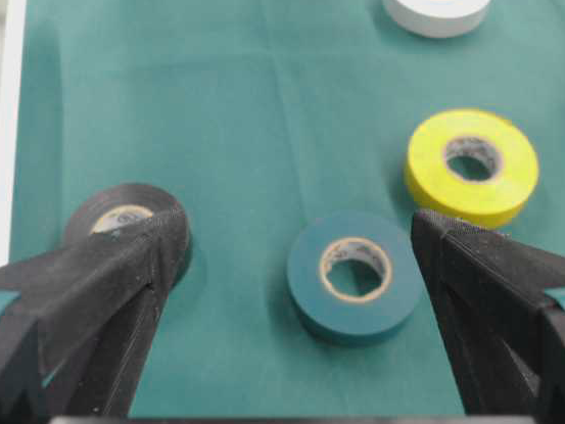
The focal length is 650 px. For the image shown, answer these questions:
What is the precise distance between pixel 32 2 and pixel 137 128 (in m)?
0.149

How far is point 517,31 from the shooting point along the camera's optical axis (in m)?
0.461

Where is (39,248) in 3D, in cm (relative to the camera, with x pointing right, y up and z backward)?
(-13.6, -2.1, -36.5)

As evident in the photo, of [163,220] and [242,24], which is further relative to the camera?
[242,24]

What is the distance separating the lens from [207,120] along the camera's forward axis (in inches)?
16.36

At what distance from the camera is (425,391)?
1.065 ft

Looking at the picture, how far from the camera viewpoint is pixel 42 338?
92mm

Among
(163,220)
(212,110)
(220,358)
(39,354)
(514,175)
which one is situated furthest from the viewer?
(212,110)

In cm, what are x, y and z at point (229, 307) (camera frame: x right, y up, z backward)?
(-2.8, -5.1, -34.8)

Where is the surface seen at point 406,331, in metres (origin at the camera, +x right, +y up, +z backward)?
(0.065, -0.063, -0.341)

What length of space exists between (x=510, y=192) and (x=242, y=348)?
0.565ft

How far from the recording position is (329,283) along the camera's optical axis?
1.107 ft

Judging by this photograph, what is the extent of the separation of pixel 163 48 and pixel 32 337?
1.261ft

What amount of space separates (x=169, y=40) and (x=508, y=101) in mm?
235

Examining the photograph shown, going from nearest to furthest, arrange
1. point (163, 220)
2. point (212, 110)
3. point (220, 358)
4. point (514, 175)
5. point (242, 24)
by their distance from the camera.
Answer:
point (163, 220)
point (220, 358)
point (514, 175)
point (212, 110)
point (242, 24)

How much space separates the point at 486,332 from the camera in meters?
0.135

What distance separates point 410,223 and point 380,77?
0.378 feet

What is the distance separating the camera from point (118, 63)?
440mm

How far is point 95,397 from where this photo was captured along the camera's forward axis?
125 millimetres

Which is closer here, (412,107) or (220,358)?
(220,358)

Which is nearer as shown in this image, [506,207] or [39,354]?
[39,354]

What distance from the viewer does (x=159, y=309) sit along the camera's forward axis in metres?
0.150

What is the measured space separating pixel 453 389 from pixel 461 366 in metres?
0.204
